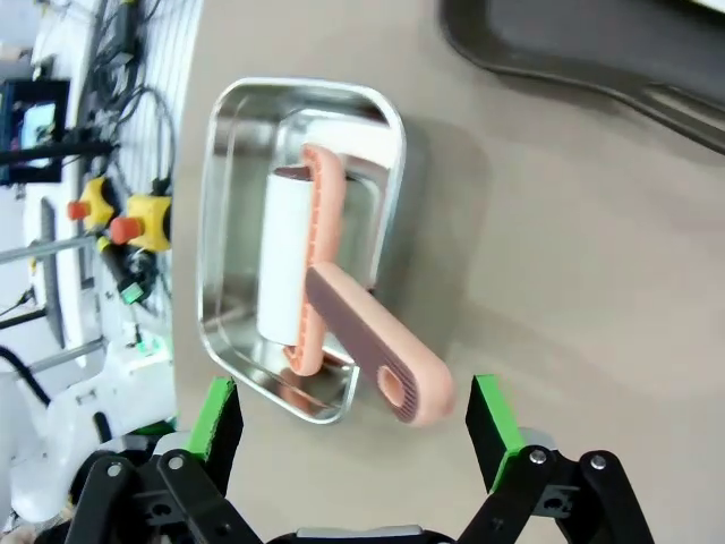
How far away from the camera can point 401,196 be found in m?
0.23

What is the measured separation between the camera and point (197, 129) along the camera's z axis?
12.28 inches

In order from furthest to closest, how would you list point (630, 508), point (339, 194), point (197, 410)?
point (197, 410), point (339, 194), point (630, 508)

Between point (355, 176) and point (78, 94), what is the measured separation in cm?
78.2

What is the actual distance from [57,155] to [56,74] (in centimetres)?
47.0

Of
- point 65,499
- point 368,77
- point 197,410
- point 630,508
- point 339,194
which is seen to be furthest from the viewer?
point 65,499

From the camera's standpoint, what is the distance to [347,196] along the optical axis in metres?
0.25

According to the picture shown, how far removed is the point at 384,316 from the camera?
16.3cm

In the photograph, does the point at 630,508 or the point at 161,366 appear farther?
the point at 161,366

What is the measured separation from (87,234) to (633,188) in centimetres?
97.2

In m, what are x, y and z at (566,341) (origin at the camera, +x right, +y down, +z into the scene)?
(0.109, 0.034, 0.199)

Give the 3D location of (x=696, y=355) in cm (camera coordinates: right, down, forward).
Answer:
(17.4, 4.0, 16.1)

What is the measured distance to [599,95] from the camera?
0.17 m

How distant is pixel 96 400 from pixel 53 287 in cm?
60.0

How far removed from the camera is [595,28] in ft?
0.50

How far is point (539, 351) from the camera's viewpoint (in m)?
0.21

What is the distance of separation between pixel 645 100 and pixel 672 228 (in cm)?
6.6

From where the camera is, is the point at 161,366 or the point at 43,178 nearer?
the point at 161,366

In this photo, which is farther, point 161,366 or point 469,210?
point 161,366

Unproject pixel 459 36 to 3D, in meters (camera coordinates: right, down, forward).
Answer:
(0.046, -0.116, 0.169)

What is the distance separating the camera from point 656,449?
178 millimetres

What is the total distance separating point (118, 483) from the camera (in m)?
0.08

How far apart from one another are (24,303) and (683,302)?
1.63 meters
